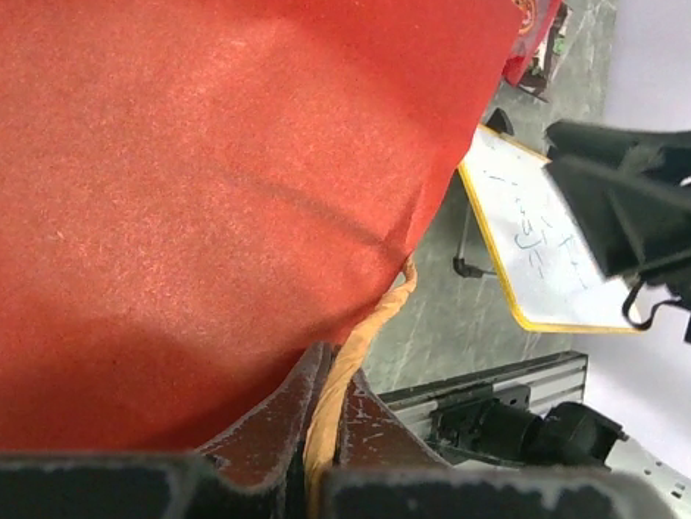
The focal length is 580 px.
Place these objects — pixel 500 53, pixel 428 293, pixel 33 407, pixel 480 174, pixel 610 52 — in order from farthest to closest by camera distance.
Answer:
pixel 610 52
pixel 428 293
pixel 480 174
pixel 500 53
pixel 33 407

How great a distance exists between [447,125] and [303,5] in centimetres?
5.4

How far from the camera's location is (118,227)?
13.9cm

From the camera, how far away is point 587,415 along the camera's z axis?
1.876 ft

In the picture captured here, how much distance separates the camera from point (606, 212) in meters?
0.33

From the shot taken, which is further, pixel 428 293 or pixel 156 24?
pixel 428 293

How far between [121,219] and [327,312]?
2.22 inches

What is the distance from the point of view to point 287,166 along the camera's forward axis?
0.15 metres

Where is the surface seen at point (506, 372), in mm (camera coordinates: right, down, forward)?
(200, 141, 704)

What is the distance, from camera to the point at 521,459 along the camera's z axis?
59.2cm

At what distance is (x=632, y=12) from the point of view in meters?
0.83

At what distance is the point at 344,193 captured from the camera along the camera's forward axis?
6.33 inches

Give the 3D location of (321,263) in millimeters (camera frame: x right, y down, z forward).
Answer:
(-6, 1, 155)

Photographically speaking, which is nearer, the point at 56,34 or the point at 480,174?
the point at 56,34

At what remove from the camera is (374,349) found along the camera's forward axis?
20.55 inches

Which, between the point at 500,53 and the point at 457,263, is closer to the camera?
the point at 500,53

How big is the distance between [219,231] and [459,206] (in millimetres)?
471

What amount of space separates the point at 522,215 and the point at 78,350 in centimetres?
45.8

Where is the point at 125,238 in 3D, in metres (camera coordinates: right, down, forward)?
(-0.053, -0.005, 0.139)

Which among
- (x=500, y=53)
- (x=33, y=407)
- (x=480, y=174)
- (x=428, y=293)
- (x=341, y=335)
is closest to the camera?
(x=33, y=407)

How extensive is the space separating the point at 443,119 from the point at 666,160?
0.23 metres

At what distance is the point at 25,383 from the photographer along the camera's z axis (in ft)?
0.43

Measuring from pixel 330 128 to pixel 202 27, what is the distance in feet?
0.14
